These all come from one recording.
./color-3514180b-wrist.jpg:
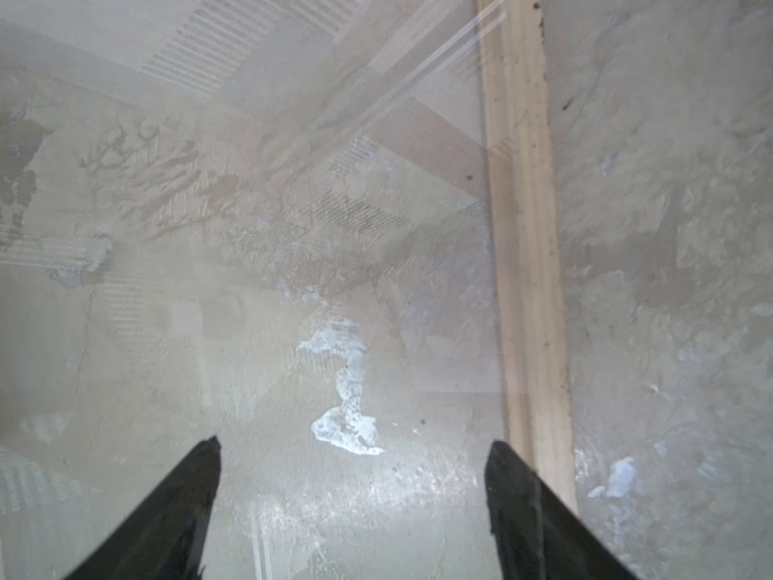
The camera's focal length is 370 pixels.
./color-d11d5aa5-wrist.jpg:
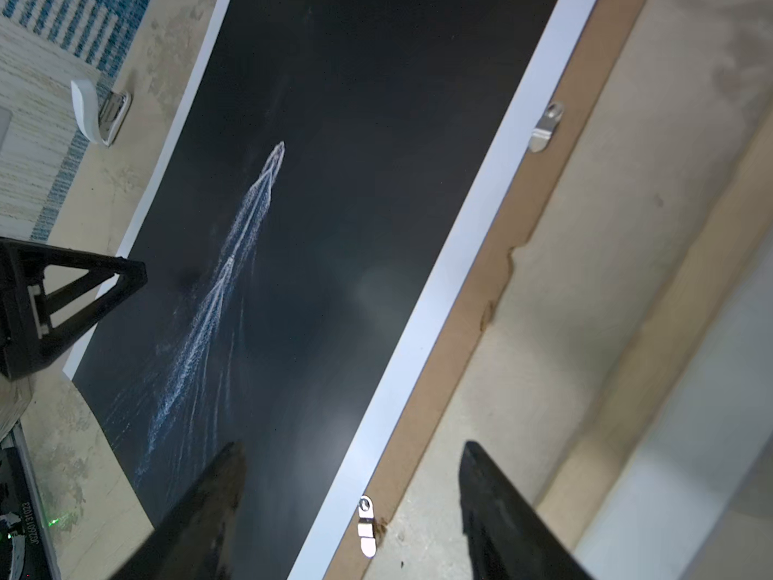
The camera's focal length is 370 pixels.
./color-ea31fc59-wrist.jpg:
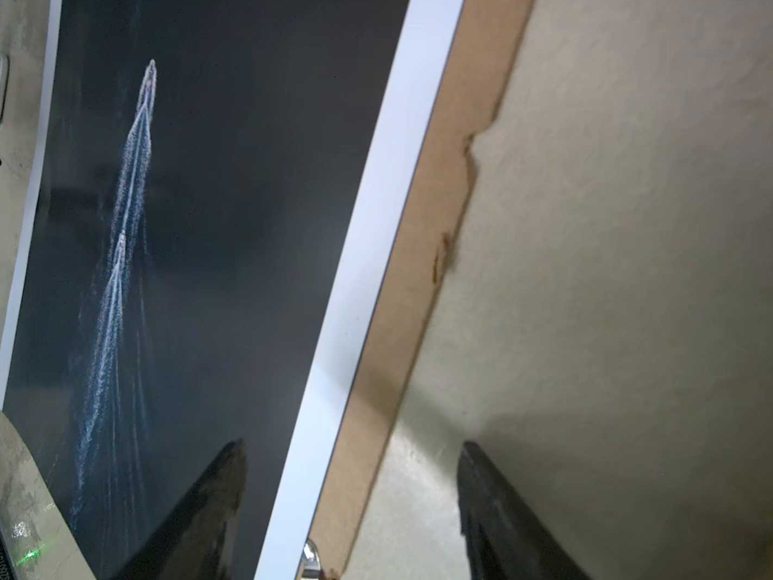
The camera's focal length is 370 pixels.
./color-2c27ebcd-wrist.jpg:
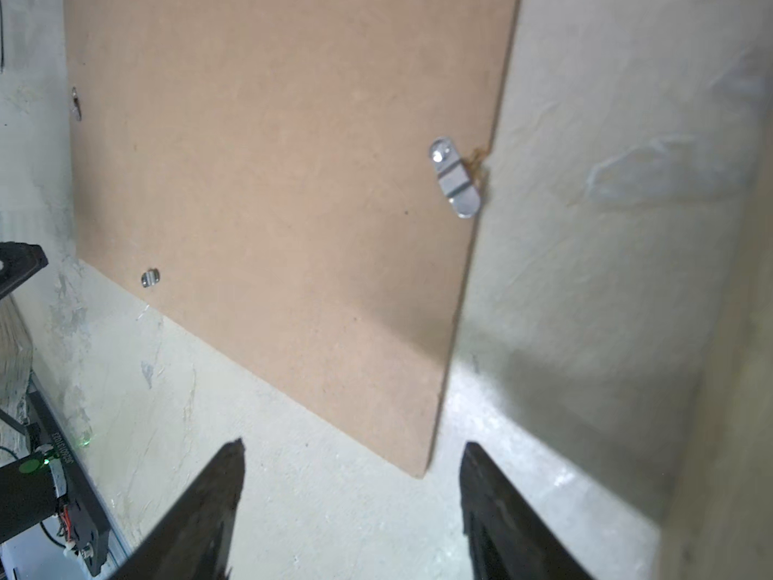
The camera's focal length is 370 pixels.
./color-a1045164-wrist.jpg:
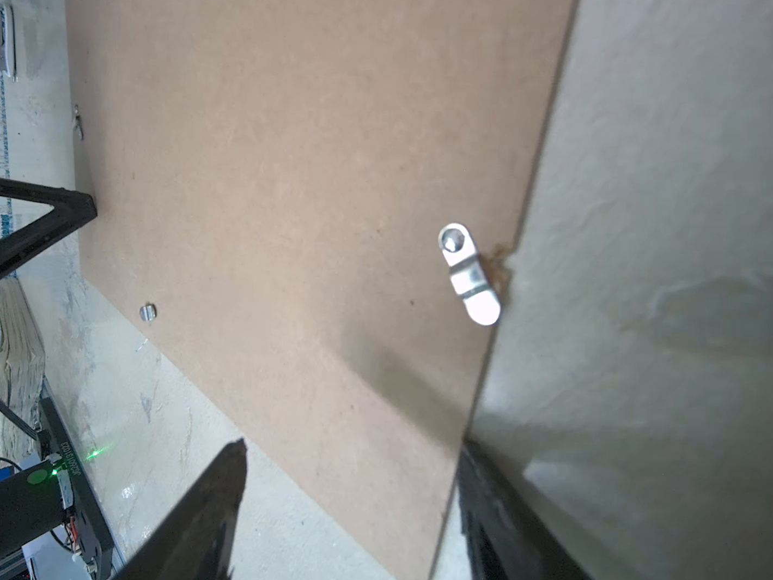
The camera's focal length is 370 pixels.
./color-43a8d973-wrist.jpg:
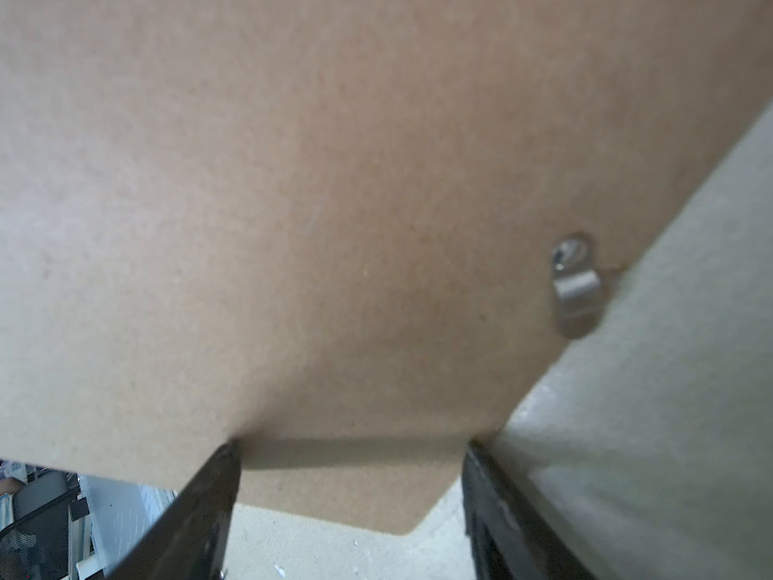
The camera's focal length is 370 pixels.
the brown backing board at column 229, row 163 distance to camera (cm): 6.0
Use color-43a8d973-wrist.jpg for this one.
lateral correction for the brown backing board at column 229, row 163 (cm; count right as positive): -1.9
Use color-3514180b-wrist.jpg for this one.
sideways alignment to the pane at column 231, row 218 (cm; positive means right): -5.8
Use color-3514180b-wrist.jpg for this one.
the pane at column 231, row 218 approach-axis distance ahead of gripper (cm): 11.1
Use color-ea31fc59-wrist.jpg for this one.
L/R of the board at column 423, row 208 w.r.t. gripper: right
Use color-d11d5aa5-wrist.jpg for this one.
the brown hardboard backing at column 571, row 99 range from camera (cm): 16.3
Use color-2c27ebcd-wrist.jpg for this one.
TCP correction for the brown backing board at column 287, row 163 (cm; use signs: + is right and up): (-2.3, +5.3)
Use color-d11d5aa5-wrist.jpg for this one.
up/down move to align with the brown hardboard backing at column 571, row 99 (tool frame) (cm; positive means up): +7.3
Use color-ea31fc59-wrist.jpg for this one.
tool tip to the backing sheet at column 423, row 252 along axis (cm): 3.4
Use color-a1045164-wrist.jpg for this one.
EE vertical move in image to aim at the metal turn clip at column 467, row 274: up
